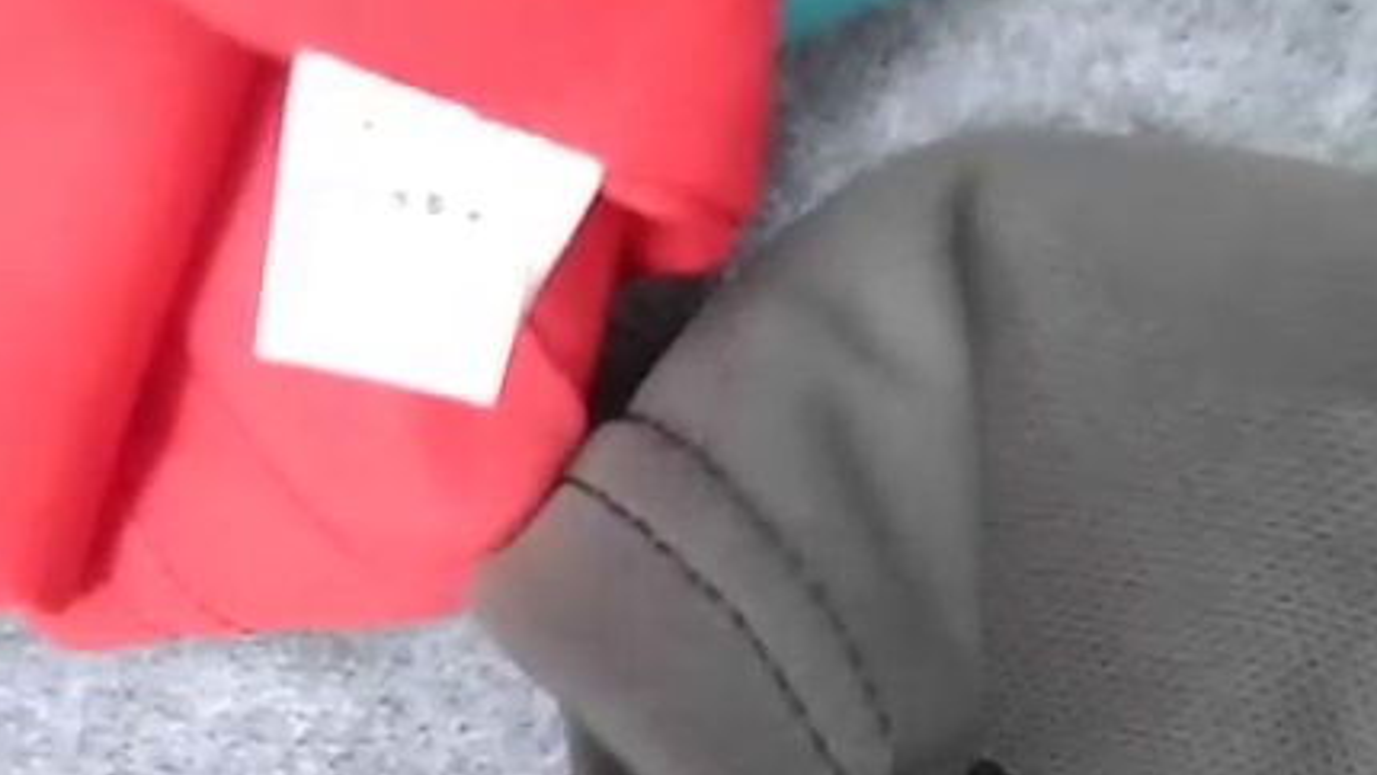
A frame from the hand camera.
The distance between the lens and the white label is 83 mm.
